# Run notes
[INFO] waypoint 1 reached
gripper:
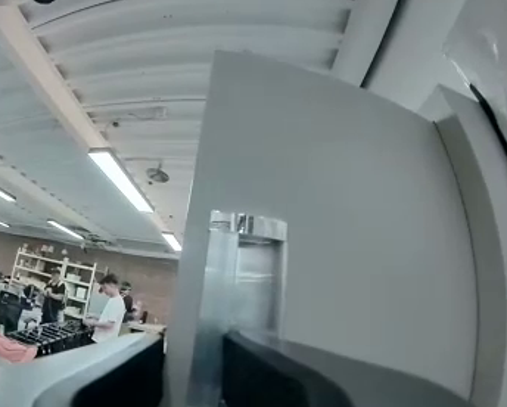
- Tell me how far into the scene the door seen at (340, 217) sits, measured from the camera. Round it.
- 14 centimetres
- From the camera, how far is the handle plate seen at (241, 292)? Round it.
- 11 centimetres
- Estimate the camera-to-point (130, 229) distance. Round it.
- 423 centimetres
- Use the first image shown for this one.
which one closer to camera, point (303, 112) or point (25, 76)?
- Point (303, 112)
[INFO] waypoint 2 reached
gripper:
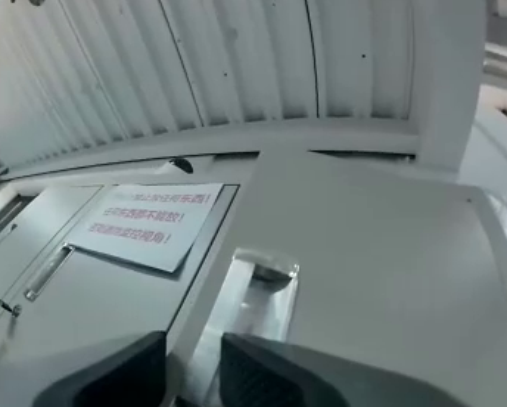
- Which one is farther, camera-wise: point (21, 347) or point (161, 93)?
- Point (161, 93)
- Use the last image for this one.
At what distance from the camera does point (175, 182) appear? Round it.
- 34 centimetres
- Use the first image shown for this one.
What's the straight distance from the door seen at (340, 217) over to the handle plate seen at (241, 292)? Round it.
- 8 centimetres
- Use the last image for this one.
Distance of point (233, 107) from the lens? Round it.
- 133 centimetres
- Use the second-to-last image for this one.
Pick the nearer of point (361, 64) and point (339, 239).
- Point (339, 239)
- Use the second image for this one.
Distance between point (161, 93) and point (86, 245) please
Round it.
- 140 centimetres
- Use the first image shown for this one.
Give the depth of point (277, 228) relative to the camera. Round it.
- 13 centimetres
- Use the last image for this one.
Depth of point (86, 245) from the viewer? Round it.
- 24 centimetres
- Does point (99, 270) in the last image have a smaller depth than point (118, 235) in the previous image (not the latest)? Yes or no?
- Yes
